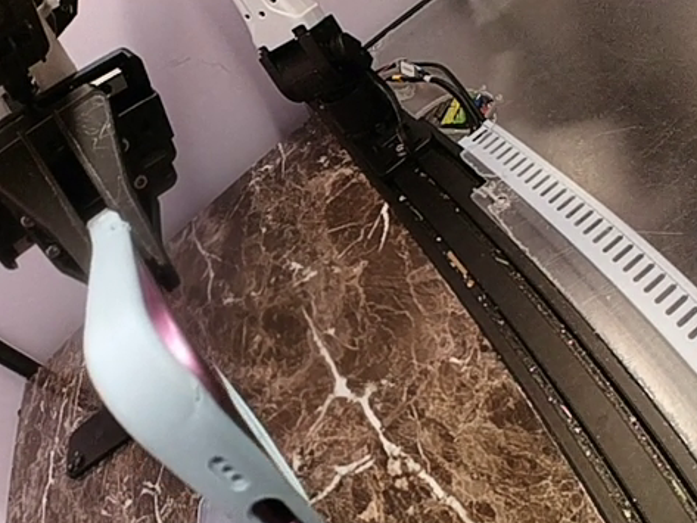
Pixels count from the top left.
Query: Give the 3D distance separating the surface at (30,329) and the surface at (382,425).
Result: 31.0 inches
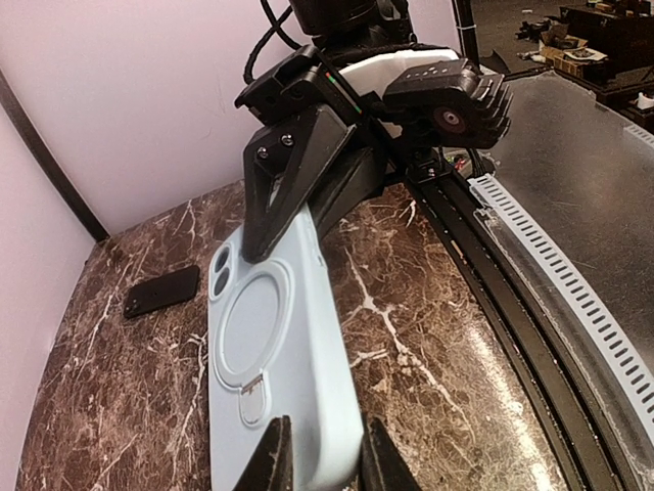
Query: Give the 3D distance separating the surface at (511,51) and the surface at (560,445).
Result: 158.7 inches
